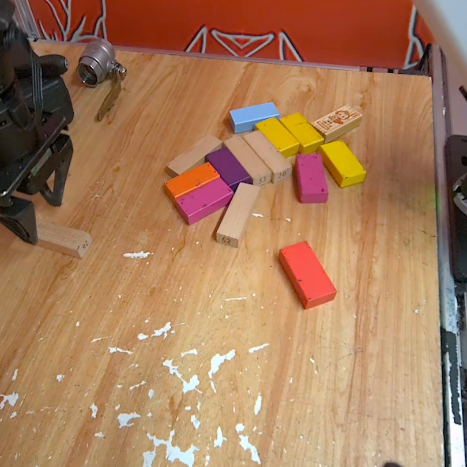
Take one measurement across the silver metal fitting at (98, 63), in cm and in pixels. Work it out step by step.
Real size: about 6.4 cm
Endpoints: (78, 74), (115, 55)
Apparent size = sqrt((115 - 78)^2 + (74 - 55)^2) = 42 px
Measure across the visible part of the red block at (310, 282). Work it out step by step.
Real size: about 6.2 cm
Endpoints: (291, 245), (322, 303)
Apparent size = sqrt((322 - 291)^2 + (303 - 245)^2) = 66 px
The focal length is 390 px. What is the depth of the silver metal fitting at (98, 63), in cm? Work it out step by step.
Depth = focal length * real size / apparent size = 390 * 6.4 / 42 = 59.4 cm
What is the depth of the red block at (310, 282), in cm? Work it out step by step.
Depth = focal length * real size / apparent size = 390 * 6.2 / 66 = 36.6 cm
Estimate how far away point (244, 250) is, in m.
0.41
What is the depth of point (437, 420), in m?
0.30
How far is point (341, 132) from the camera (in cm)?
49.0
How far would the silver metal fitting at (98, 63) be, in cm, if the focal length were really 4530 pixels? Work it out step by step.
Depth = focal length * real size / apparent size = 4530 * 6.4 / 42 = 690.3 cm
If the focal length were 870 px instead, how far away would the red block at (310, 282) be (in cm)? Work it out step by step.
Depth = focal length * real size / apparent size = 870 * 6.2 / 66 = 81.7 cm
